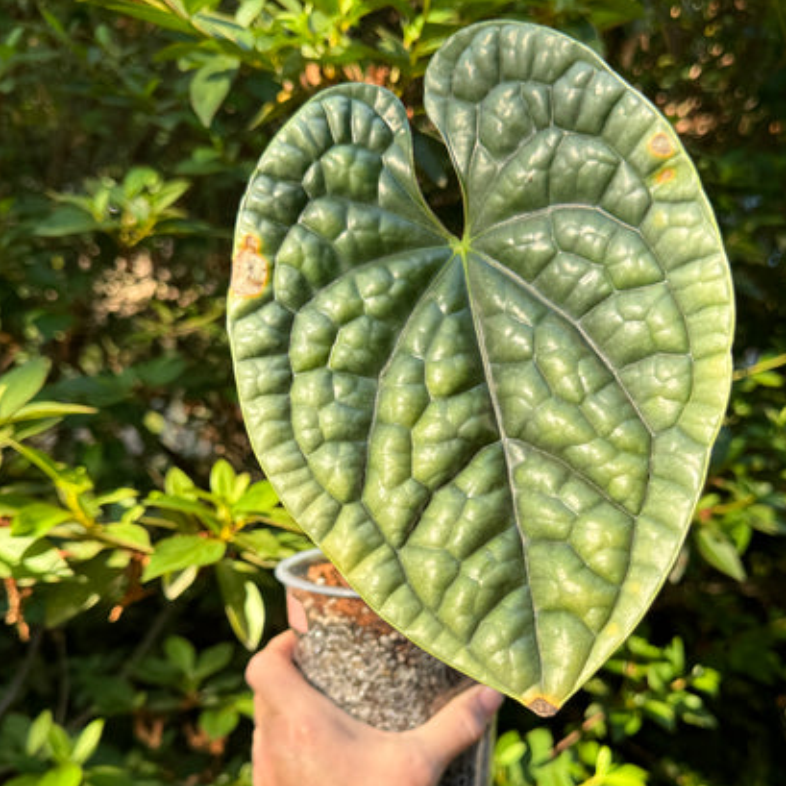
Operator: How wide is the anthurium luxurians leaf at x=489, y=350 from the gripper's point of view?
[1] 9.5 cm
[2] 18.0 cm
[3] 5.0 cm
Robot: [2]
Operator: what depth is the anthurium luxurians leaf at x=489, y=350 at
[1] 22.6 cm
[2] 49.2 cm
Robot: [2]
